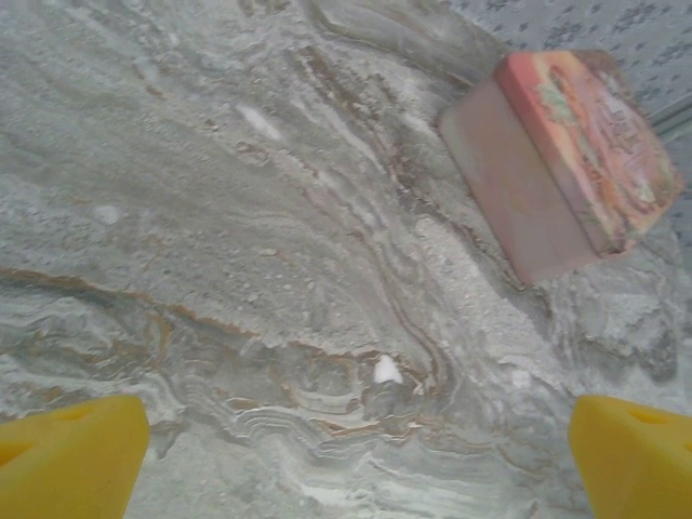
Is the gripper's aim off the small white chip near (386, 371) by no more than 5 cm? Reply YES or NO.
=> NO
tool tip to the pink illustrated box near (562, 151), distance please
(in centimeters)
=> 29.5
Along the approach vector, what's the offset from the TCP to the small white chip near (386, 371) (centimeters)?
=> 14.1
